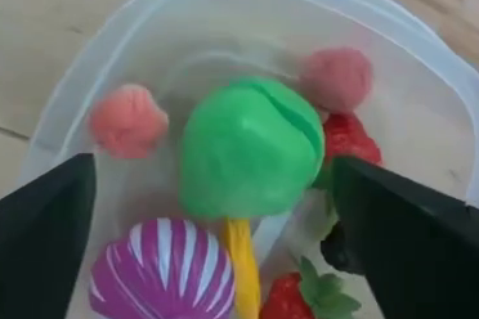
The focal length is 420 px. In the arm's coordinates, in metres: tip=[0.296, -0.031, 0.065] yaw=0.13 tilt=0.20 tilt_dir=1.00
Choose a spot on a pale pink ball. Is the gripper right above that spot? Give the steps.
Pale pink ball: pixel (129, 121)
Where the gripper would land: (204, 137)
Error right in the picture ≈ -0.026 m
Error up in the picture ≈ 0.005 m
Picture right, in the arm's axes = (cos(yaw), sin(yaw)) = (cos(0.13), sin(0.13)) = (0.992, 0.130)
Picture up, in the arm's axes = (-sin(yaw), cos(yaw)) = (-0.130, 0.992)
Move = error right · picture right + error up · picture up = -0.026 · (0.992, 0.130) + 0.005 · (-0.130, 0.992) = (-0.026, 0.002) m
Target = tip + move = (0.296, -0.031) + (-0.026, 0.002) = (0.270, -0.029) m
Distance to move = √((-0.026)² + 0.002²) = 0.026 m
Lined up (within 0.02 m)? 0.026 ≥ 0.02, so no
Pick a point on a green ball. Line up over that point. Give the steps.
Green ball: pixel (253, 135)
Where the gripper would land: (204, 137)
Error right in the picture ≈ 0.015 m
Error up in the picture ≈ 0.001 m
Picture right, in the arm's axes = (cos(yaw), sin(yaw)) = (cos(0.13), sin(0.13)) = (0.992, 0.130)
Picture up, in the arm's axes = (-sin(yaw), cos(yaw)) = (-0.130, 0.992)
Move = error right · picture right + error up · picture up = 0.015 · (0.992, 0.130) + 0.001 · (-0.130, 0.992) = (0.015, 0.003) m
Target = tip + move = (0.296, -0.031) + (0.015, 0.003) = (0.311, -0.028) m
Distance to move = √(0.015² + 0.003²) = 0.015 m
Lined up already (within 0.02 m)? 0.015 < 0.02, so yes
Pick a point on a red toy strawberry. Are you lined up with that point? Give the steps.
Red toy strawberry: pixel (307, 308)
Where the gripper would land: (204, 137)
Error right in the picture ≈ 0.051 m
Error up in the picture ≈ -0.088 m
Picture right, in the arm's axes = (cos(yaw), sin(yaw)) = (cos(0.13), sin(0.13)) = (0.992, 0.130)
Picture up, in the arm's axes = (-sin(yaw), cos(yaw)) = (-0.130, 0.992)
Move = error right · picture right + error up · picture up = 0.051 · (0.992, 0.130) + (-0.088) · (-0.130, 0.992) = (0.062, -0.081) m
Target = tip + move = (0.296, -0.031) + (0.062, -0.081) = (0.358, -0.112) m
Distance to move = √(0.062² + (-0.081)²) = 0.102 m
Lined up (within 0.02 m)? 0.102 ≥ 0.02, so no
